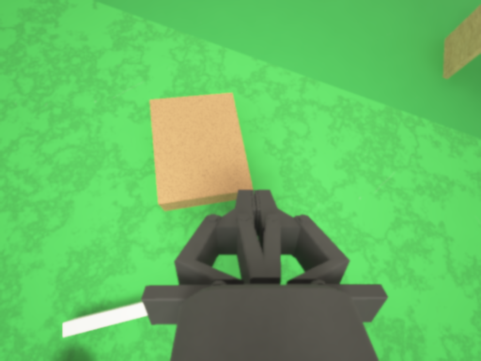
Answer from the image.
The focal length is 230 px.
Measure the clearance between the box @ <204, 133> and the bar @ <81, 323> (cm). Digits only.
8.8
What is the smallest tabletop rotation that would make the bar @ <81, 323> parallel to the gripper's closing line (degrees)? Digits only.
13
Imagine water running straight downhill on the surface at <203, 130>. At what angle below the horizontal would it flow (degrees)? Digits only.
0
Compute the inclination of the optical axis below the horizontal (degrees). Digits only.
70
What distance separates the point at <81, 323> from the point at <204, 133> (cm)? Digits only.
21.3
